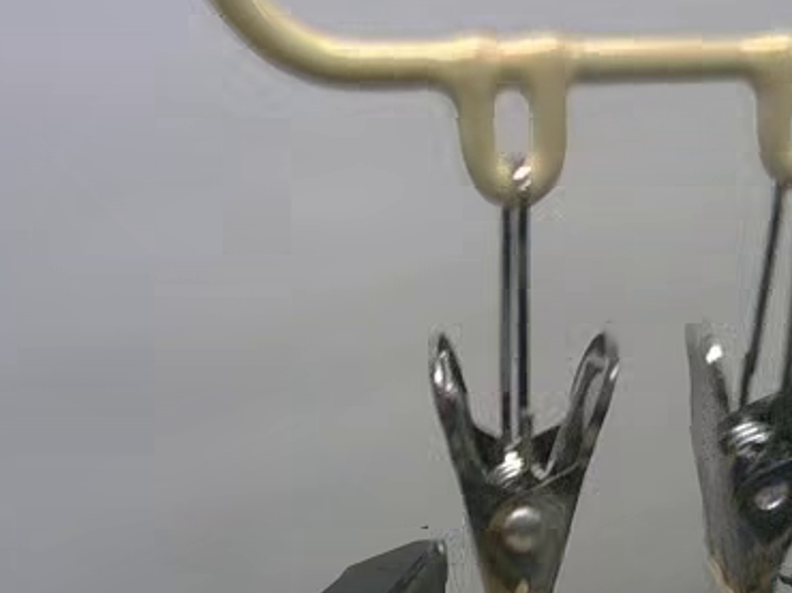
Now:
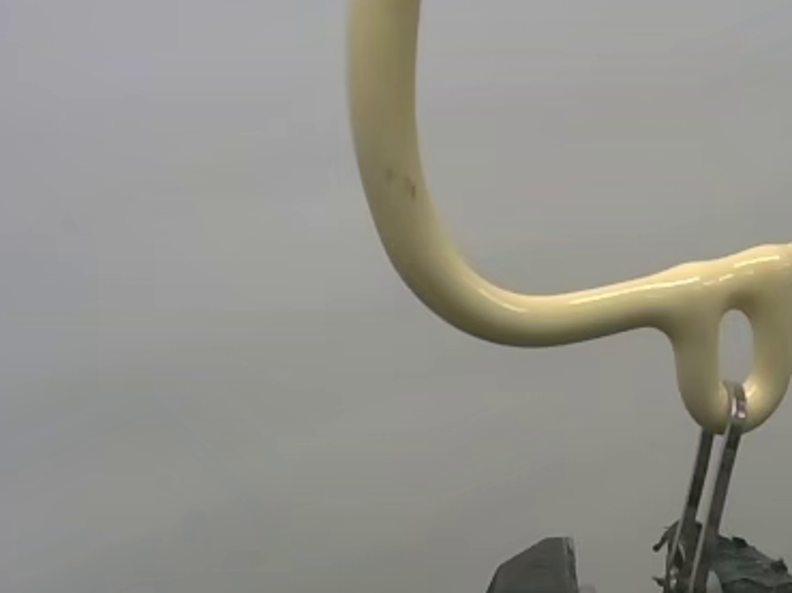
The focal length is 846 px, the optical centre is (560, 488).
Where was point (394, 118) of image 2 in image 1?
moved
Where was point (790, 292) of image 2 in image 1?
moved
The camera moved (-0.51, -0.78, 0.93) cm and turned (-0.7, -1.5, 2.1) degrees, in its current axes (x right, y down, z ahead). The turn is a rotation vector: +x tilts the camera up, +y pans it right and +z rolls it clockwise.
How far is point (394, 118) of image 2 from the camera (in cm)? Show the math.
Same point in image 1: it moved, so can't triangulate
Depth by eye ≈ 7.1 cm
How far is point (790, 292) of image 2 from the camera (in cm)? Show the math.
Same point in image 1: it moved, so can't triangulate
Depth by eye ≈ 9.7 cm
